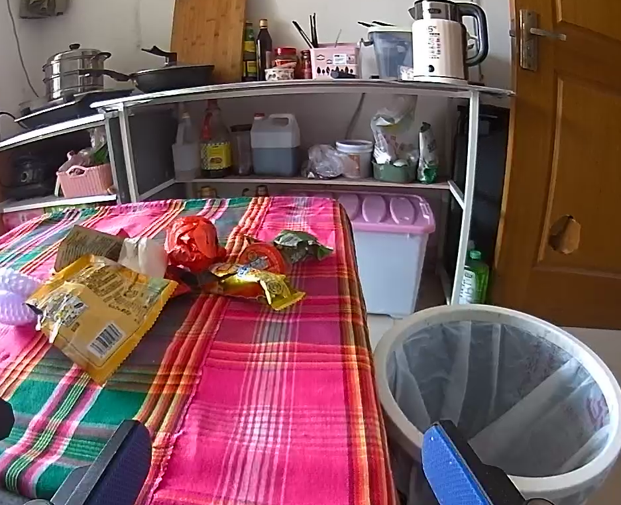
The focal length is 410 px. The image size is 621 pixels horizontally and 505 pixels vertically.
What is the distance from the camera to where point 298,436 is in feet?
0.688

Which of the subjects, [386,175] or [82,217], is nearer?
[82,217]

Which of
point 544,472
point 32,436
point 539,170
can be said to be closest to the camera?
point 32,436

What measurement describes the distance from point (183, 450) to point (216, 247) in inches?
8.12

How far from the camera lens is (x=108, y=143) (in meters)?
1.124

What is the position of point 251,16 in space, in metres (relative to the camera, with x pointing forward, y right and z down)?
(1.362, -0.203, -0.913)

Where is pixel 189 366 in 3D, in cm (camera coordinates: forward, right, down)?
(26.5, -8.4, 7.8)

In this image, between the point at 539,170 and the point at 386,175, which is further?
the point at 386,175

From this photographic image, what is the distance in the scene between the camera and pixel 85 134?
1.289m

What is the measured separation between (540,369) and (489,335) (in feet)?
0.238

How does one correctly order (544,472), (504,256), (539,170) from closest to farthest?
(544,472) < (539,170) < (504,256)

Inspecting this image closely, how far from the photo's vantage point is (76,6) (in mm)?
1396

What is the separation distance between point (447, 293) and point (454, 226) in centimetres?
23.6

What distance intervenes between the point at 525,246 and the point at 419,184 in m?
0.401

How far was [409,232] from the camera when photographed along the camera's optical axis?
44.74 inches

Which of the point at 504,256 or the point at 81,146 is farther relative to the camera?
the point at 81,146

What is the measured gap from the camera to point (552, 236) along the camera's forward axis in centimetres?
111.9

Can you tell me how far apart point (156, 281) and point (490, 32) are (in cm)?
151.2

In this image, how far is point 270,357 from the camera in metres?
0.277

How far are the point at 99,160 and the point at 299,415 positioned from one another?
125.5 centimetres

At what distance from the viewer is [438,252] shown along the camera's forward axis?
153.5cm

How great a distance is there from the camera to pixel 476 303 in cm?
120.1

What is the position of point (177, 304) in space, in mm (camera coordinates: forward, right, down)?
(352, -119, 45)
